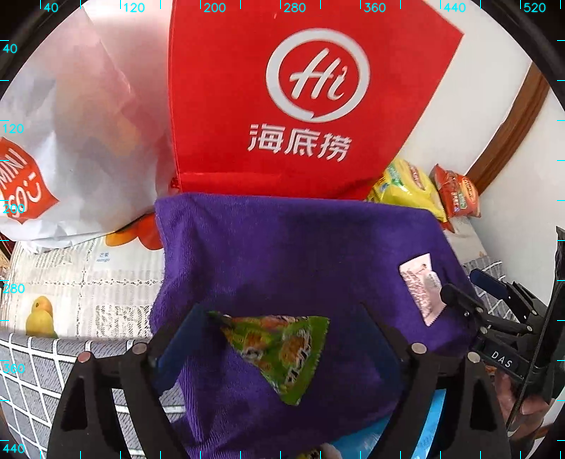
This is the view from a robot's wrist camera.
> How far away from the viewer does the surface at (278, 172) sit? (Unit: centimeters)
20.2 cm
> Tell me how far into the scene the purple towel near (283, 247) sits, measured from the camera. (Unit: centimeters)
21.1 cm
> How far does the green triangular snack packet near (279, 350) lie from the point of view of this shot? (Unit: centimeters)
12.3 cm
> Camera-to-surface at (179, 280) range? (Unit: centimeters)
13.9 cm
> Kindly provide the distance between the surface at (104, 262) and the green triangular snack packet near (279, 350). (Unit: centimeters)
18.4 cm
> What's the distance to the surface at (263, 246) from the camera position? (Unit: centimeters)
20.6 cm
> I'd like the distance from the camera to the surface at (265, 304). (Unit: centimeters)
17.7 cm
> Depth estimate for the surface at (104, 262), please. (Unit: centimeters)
16.4 cm
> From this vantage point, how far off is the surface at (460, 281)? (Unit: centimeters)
21.3 cm
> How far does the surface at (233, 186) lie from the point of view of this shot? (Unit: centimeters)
20.3 cm
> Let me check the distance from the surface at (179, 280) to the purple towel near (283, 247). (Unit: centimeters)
10.5 cm
